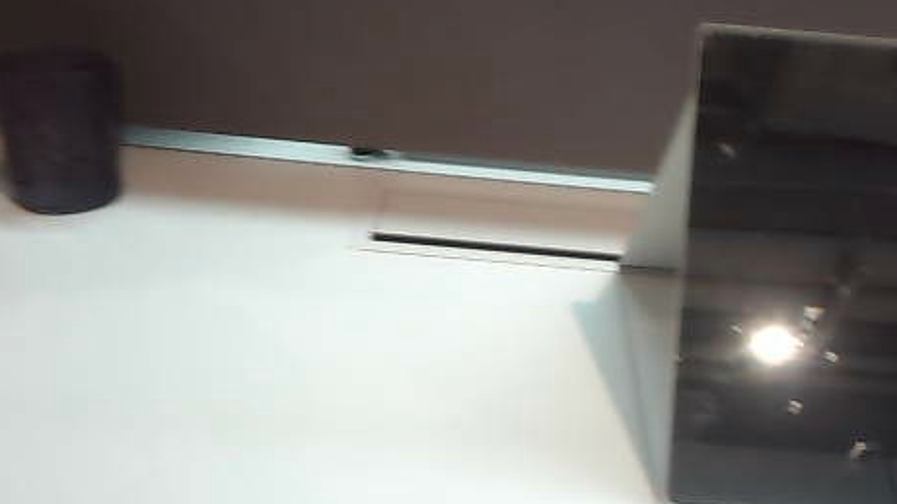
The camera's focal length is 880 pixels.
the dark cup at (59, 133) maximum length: 0.11 metres
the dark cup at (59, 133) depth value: 0.58 metres
